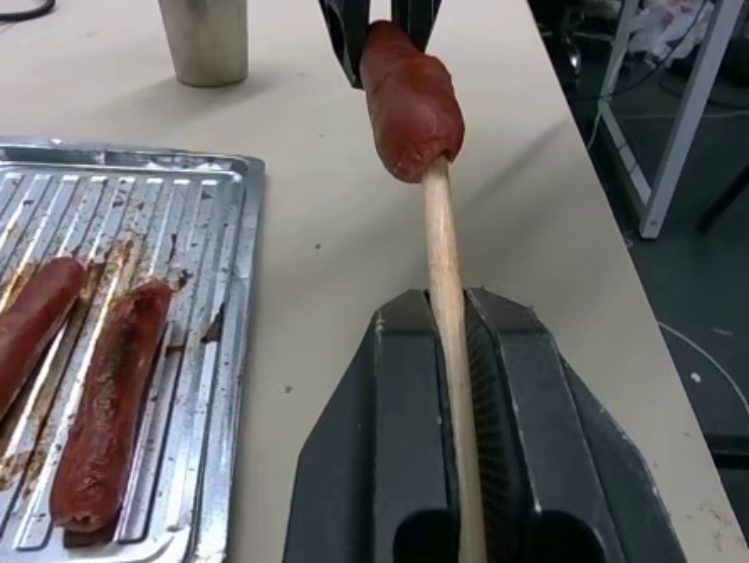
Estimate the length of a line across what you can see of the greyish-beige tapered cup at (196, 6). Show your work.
Real size ≈ 5.1 cm
Edge pixels: (159, 7), (245, 6)
Apparent size = sqrt((245 - 159)^2 + (7 - 6)^2) = 86 px
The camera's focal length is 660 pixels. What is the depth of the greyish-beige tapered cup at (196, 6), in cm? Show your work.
Distance from the camera = focal length * real size / apparent size = 660 * 5.1 / 86 = 39.1 cm
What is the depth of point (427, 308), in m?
0.088
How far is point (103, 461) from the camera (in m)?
0.177
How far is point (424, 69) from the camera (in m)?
0.139
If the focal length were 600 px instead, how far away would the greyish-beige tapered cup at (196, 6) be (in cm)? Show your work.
Distance from the camera = focal length * real size / apparent size = 600 * 5.1 / 86 = 35.6 cm
